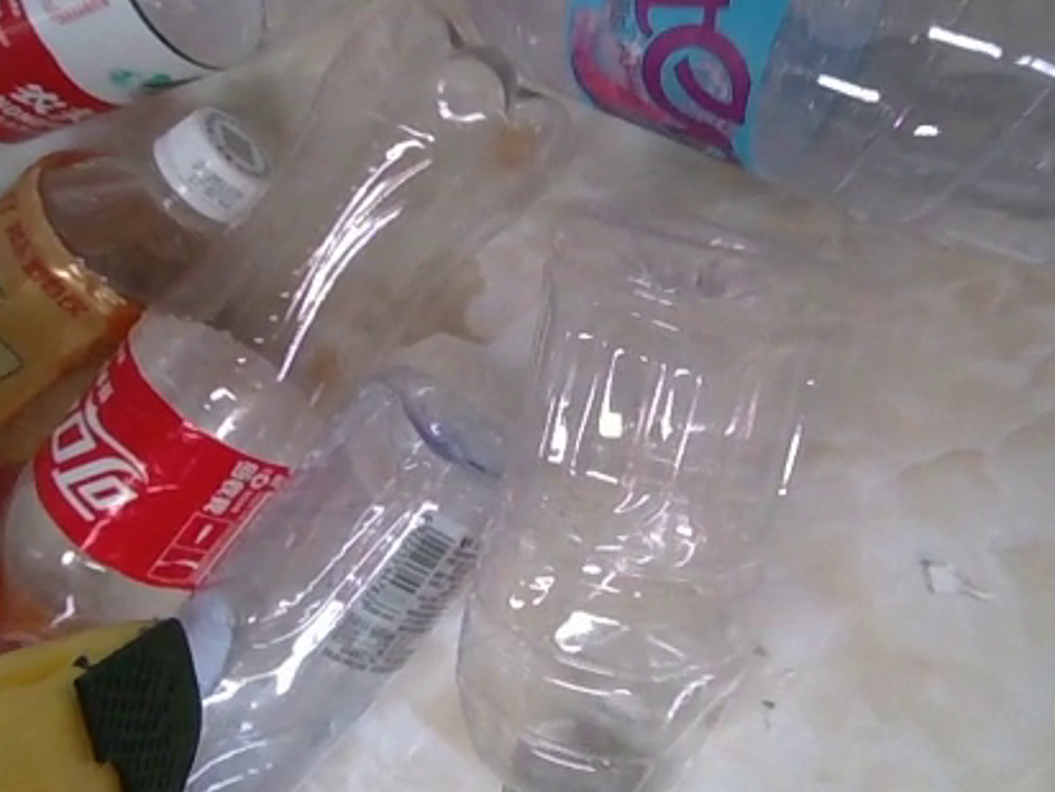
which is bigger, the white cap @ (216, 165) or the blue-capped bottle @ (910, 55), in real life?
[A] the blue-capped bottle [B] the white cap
A

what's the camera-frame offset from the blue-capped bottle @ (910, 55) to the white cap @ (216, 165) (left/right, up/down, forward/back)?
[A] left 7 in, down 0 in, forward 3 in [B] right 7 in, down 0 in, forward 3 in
A

